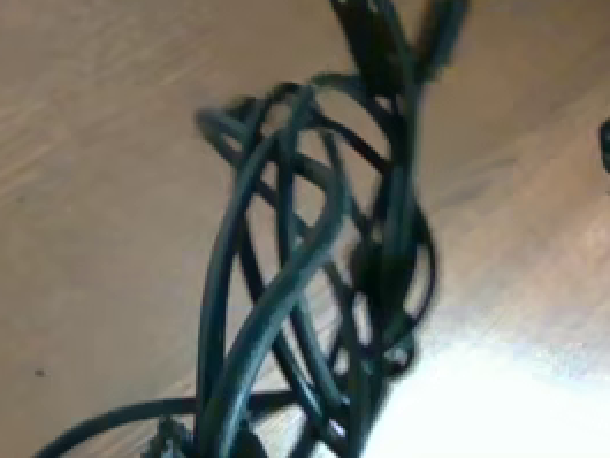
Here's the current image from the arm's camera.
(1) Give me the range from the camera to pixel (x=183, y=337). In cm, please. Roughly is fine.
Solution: 41
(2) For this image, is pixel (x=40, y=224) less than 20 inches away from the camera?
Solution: Yes
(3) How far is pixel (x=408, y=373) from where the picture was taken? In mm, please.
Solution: 475
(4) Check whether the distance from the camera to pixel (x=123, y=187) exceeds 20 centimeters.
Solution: Yes
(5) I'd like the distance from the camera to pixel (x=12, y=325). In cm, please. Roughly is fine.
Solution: 37
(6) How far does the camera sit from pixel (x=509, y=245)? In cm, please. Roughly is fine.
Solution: 55
